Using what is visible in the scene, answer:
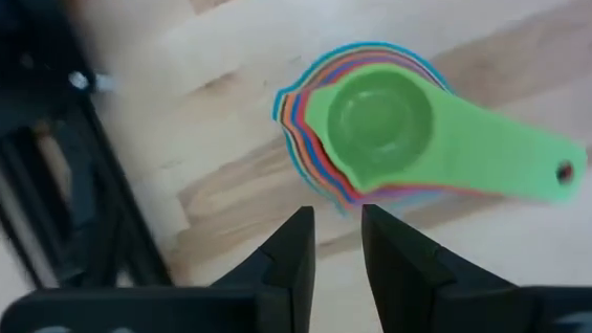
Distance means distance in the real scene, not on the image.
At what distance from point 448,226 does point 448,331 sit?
18.9 centimetres

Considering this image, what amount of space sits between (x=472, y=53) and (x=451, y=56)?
12mm

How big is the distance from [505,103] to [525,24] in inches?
1.88

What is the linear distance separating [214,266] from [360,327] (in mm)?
116

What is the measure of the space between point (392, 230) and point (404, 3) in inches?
6.88

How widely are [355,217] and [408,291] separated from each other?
0.164m

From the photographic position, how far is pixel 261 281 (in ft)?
0.199

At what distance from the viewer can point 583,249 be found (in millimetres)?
214

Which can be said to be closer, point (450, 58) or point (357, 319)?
point (450, 58)

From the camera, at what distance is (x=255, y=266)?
0.067m

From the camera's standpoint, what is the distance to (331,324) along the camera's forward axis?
24.7cm

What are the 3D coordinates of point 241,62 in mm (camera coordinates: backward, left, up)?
(-227, 36, 70)

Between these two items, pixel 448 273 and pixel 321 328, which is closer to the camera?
pixel 448 273

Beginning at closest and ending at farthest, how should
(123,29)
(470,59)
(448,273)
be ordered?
(448,273)
(470,59)
(123,29)

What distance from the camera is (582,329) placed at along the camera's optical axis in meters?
0.036

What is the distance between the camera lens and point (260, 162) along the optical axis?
9.34 inches

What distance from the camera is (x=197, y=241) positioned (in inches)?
9.97

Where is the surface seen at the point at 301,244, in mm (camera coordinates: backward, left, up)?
(-77, -1, -18)

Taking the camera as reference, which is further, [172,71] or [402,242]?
[172,71]

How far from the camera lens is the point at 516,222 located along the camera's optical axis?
21.7 cm

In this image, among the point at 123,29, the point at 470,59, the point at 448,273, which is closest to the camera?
the point at 448,273

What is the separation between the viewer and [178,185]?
249 mm

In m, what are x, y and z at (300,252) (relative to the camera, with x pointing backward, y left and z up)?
(-0.072, -0.001, -0.018)
